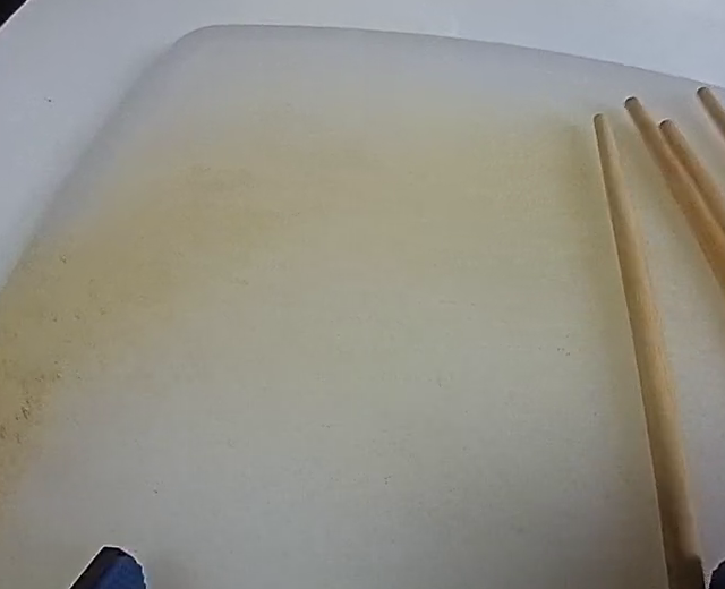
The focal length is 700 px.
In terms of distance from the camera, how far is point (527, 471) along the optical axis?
0.126 m

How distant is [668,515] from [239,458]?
8.4 centimetres

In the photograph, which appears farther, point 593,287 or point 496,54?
point 496,54

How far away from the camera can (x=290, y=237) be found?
0.543 ft

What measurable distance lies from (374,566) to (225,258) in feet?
0.265

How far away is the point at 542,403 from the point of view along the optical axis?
0.440 feet

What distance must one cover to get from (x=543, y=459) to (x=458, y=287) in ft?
0.145

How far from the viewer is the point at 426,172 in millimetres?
176

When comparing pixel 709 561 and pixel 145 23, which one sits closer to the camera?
pixel 709 561

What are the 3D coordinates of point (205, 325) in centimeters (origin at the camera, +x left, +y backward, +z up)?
(3.5, -15.1, -0.7)

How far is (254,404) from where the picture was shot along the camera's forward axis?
0.453 feet

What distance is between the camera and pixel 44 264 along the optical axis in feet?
0.550

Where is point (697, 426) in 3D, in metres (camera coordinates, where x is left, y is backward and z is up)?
(-0.068, -0.128, -0.026)

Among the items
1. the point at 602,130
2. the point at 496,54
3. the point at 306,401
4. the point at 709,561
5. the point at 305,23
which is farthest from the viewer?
the point at 305,23

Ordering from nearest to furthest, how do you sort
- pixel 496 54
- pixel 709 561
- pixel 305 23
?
pixel 709 561 < pixel 496 54 < pixel 305 23

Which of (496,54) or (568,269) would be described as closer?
(568,269)

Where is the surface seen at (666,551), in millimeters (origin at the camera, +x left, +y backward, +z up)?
(-56, -113, -47)

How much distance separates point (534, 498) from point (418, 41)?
15.3cm

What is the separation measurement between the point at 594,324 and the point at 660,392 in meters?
0.021

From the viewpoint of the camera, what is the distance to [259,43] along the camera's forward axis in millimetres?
221

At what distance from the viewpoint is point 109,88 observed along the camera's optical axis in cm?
23.4

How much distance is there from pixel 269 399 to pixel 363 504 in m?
0.030

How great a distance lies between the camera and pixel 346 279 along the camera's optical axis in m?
0.156
